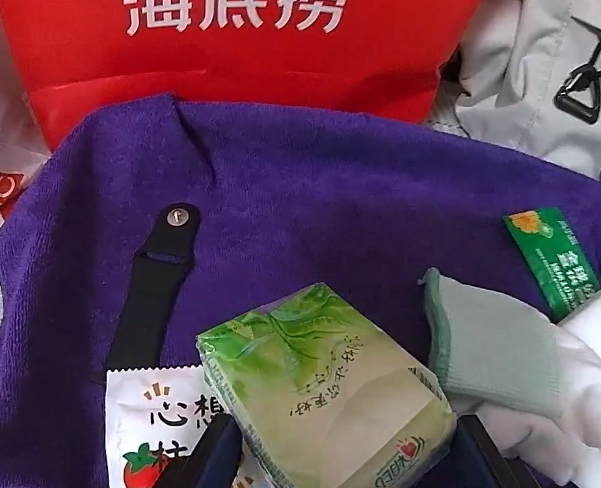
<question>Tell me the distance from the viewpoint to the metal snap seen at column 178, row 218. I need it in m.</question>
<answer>0.185 m</answer>
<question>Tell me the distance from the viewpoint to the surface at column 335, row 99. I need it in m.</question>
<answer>0.199 m</answer>
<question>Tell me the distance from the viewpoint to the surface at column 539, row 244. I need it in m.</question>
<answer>0.206 m</answer>
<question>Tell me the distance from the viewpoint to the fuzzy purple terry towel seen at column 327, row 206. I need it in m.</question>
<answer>0.202 m</answer>
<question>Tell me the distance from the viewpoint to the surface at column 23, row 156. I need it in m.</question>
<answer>0.193 m</answer>
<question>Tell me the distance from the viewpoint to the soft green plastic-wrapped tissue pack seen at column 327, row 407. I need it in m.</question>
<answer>0.099 m</answer>
